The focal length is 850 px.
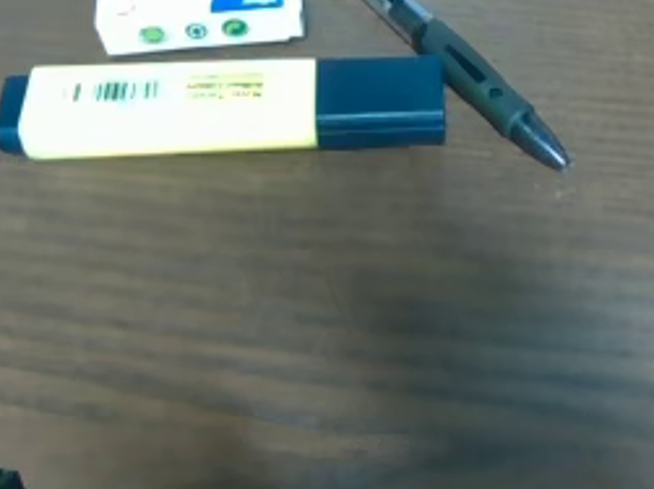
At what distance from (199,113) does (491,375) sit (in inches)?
3.85

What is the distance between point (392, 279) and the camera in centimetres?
20.8

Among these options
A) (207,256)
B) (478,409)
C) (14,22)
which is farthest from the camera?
(14,22)

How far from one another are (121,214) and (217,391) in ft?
0.18

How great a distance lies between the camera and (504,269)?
0.680ft

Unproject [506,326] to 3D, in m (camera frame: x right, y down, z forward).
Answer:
(0.043, 0.020, 0.200)

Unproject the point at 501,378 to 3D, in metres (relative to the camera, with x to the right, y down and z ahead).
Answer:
(0.041, 0.031, 0.194)

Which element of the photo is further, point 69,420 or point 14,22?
point 14,22

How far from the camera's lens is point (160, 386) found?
19.9cm

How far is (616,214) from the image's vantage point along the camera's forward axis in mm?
213

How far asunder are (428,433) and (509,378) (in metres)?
0.02

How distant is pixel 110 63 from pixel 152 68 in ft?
0.09

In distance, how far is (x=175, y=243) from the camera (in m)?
0.22

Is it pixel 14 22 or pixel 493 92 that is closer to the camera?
pixel 493 92

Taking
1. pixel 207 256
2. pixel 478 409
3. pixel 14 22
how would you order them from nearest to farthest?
pixel 478 409 → pixel 207 256 → pixel 14 22

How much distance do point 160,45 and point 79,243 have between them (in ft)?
0.20

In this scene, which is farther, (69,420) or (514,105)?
(514,105)

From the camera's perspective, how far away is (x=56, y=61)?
24.8 cm

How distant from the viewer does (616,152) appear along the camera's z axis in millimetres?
222

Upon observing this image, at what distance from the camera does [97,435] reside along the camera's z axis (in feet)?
0.64

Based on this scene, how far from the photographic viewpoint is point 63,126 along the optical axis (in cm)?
22.1

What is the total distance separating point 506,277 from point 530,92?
59 mm

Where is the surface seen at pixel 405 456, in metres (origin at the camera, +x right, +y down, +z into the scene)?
(0.018, 0.047, 0.187)
